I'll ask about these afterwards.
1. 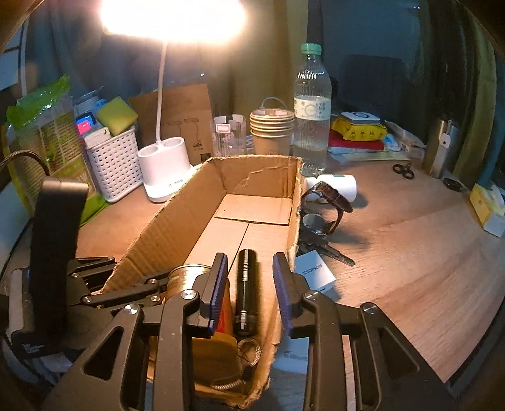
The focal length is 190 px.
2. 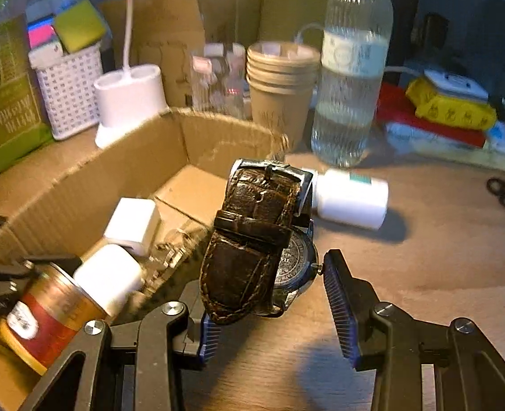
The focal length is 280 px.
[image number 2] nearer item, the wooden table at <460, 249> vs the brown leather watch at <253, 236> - the brown leather watch
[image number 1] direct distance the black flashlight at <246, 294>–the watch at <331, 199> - 0.128 m
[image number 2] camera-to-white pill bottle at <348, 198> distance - 0.209 m
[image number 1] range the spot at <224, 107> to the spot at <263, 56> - 0.159 m
